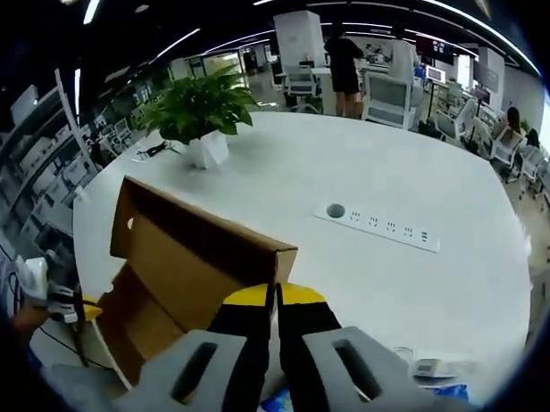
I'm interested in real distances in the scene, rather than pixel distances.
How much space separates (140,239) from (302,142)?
0.579 meters

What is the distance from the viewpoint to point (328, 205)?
1.361 ft

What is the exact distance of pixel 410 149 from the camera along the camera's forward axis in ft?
1.733

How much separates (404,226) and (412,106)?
1.864 metres

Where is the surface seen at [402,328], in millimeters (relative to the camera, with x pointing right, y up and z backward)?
(203, -198, -201)

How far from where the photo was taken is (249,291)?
3.92 inches

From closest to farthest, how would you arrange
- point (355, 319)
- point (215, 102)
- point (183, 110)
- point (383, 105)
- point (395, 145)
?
point (355, 319), point (183, 110), point (215, 102), point (395, 145), point (383, 105)

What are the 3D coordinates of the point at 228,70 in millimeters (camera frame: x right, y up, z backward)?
(-144, 416, -457)

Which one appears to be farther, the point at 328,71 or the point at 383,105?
the point at 328,71

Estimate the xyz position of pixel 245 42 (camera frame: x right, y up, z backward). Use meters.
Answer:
(-0.971, 5.316, -4.329)

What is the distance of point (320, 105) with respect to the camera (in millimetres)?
2845

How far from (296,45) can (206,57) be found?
313.4 cm

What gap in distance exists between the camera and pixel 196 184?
0.563m

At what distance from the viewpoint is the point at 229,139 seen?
0.767 m

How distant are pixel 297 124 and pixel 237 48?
6.182m

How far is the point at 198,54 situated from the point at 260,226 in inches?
276.75

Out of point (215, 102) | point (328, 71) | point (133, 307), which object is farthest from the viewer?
point (328, 71)

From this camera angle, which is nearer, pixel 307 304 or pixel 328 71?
pixel 307 304

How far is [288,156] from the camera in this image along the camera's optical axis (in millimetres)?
585

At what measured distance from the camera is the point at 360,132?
649 mm

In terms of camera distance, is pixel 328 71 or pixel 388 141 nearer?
pixel 388 141

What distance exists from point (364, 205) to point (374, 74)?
158.3 centimetres

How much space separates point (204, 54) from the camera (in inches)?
176.56
